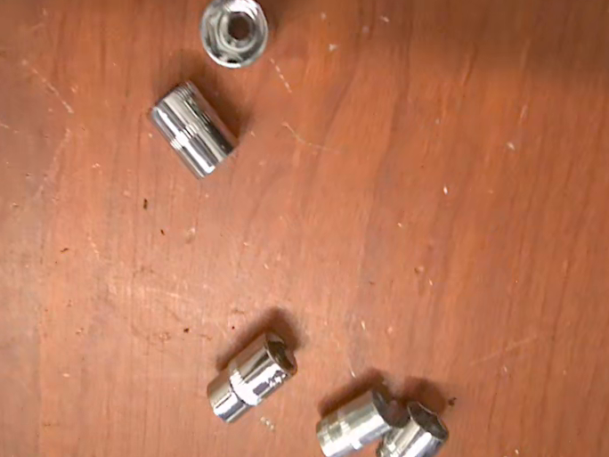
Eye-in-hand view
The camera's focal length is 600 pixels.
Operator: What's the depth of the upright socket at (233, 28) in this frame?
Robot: 0.173 m
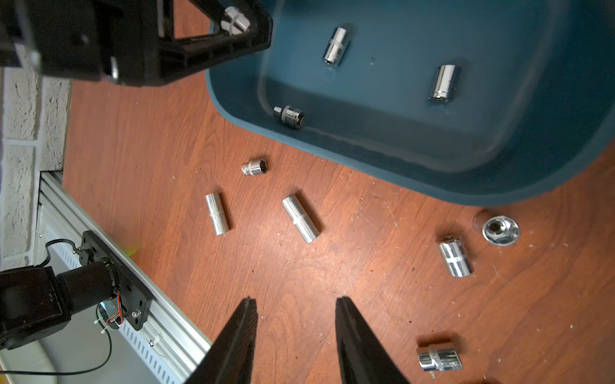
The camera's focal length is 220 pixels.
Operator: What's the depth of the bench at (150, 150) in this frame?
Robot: 0.317 m
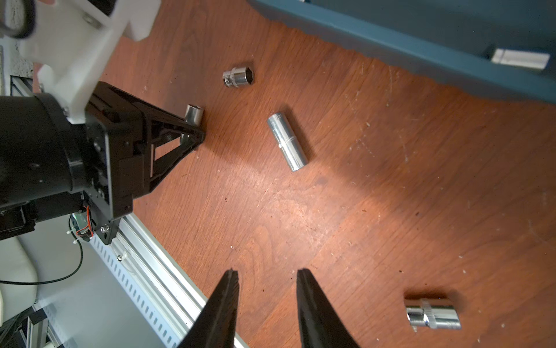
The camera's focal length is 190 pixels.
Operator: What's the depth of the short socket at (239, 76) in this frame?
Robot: 0.169 m
